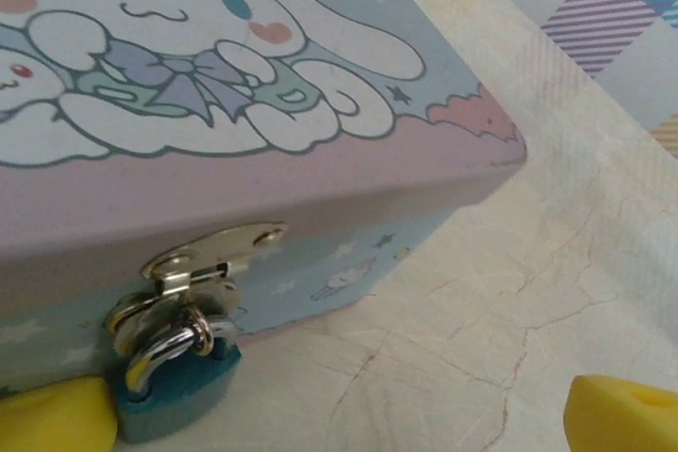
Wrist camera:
If every pixel's y were replaced by height minus y, which side would the padlock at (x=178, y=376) land on, right or left? Answer in JSON.
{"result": "left"}
With x growing to the right, is centre_x minus the padlock's x greater than zero? Answer in JSON.
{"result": "yes"}
